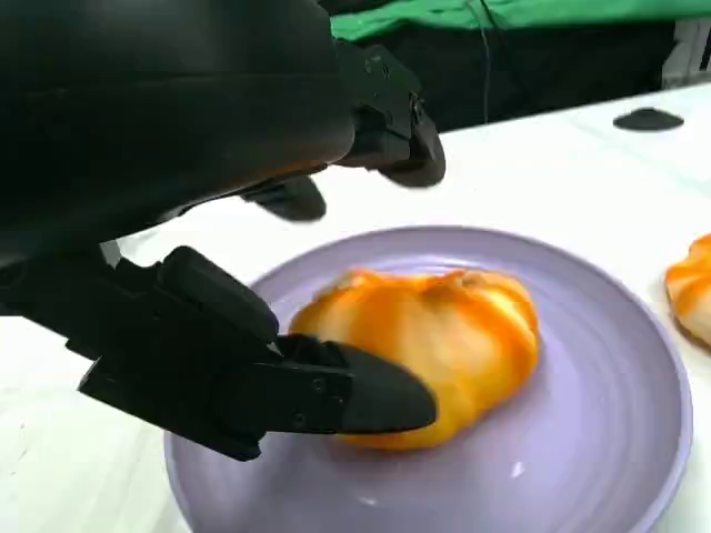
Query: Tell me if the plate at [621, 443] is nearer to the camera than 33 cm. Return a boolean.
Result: True
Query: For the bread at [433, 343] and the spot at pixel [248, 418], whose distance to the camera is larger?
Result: The bread at [433, 343].
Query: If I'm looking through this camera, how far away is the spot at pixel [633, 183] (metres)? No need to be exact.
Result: Approx. 0.33 m.
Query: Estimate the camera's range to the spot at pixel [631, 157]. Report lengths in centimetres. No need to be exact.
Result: Approx. 37 cm.
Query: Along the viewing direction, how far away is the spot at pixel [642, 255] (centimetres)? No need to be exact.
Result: Approx. 26 cm.
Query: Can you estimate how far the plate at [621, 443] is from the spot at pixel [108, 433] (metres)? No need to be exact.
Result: Approx. 0.22 m.
